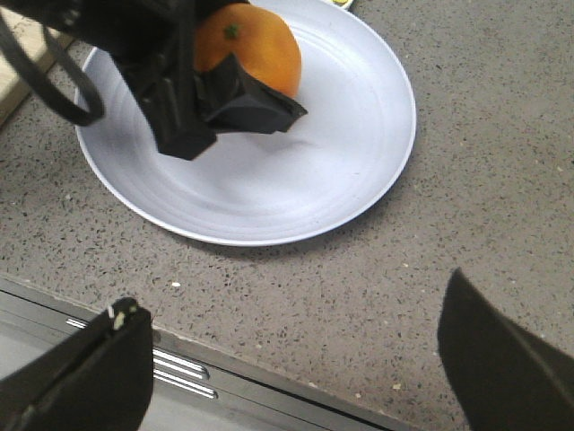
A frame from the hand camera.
Estimate the left/right move needed to align the gripper with the cutting board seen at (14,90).
a) 7.6 in left
b) 7.6 in right
Answer:
a
Along the gripper frame's vertical axis, how far is the cutting board from where the gripper points?
a) 1.4 in down
b) 1.4 in up
Answer:
b
Project the fingertip-to-cutting board vector onto the approach axis: how long is it?
a) 15.2 in
b) 8.7 in
Answer:
b
